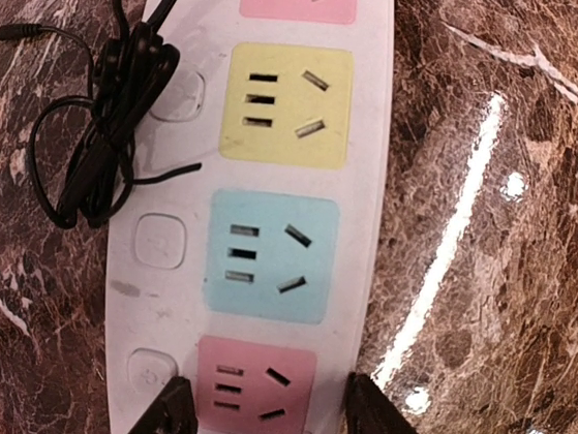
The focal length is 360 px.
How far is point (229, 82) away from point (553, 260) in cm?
14.0

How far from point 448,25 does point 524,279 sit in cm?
10.4

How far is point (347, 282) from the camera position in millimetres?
91

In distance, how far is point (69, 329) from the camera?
0.421ft

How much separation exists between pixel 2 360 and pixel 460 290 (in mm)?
217

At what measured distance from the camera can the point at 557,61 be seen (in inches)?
4.49

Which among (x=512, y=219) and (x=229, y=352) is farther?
(x=512, y=219)

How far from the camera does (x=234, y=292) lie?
0.303 feet

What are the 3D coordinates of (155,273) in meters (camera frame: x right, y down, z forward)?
(-0.037, 0.016, 0.094)

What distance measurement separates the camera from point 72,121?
0.406 feet

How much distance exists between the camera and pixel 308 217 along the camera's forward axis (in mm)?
91

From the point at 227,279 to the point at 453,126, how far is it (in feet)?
0.311

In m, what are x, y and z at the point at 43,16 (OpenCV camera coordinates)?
(-0.116, -0.096, 0.122)

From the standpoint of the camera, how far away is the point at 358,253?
91 millimetres

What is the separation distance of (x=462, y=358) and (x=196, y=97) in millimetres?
133

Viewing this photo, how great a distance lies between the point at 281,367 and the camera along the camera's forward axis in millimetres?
93

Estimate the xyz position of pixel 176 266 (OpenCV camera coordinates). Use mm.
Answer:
(-31, 14, 93)

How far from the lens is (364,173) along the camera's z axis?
0.090m

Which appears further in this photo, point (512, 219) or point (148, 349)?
point (512, 219)

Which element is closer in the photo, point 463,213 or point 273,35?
point 273,35

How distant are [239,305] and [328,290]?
24mm
